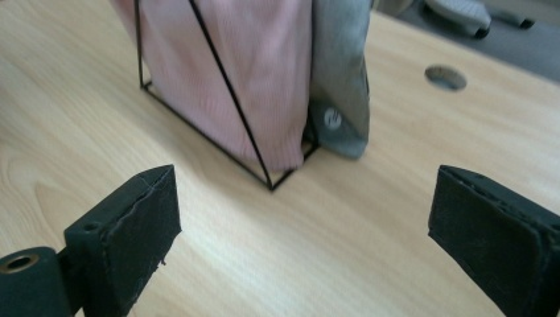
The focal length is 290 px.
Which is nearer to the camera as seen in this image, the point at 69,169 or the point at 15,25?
the point at 69,169

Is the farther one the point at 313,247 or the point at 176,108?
the point at 176,108

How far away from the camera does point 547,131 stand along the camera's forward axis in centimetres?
29.7

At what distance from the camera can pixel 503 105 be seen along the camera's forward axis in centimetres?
32.0

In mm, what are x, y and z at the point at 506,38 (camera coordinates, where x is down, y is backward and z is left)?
(-638, -1509, -1209)

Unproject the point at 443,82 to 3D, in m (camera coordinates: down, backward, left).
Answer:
(-0.092, -0.340, -0.196)

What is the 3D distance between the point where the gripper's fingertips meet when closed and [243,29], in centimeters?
9.9

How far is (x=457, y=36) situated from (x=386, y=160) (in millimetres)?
1642

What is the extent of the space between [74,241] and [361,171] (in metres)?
0.228

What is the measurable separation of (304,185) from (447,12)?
1.745m

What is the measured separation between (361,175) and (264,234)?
10.0 centimetres

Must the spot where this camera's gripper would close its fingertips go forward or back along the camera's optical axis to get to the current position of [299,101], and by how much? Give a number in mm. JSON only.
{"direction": "forward", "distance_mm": 85}

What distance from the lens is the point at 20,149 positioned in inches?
9.94

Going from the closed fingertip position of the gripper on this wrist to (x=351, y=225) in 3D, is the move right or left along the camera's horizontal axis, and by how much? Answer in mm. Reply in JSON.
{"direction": "right", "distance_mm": 47}

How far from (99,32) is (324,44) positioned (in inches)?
13.19

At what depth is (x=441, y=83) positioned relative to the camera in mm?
339

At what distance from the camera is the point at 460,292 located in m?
0.194

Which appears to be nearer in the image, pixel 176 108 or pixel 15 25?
pixel 176 108

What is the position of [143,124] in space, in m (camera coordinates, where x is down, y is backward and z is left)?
(-0.033, -0.277, 0.131)

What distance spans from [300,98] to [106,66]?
259mm

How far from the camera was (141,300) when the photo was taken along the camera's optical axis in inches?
7.27

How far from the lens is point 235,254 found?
206 mm

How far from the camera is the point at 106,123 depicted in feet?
0.904

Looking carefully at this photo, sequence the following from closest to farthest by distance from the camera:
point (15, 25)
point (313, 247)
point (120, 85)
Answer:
point (313, 247)
point (120, 85)
point (15, 25)

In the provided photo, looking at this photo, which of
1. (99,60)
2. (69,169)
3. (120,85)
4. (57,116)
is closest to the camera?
(69,169)

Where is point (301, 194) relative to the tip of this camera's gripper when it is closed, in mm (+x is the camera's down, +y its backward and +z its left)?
(21, -125, -10)

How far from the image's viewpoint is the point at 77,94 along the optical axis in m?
0.298
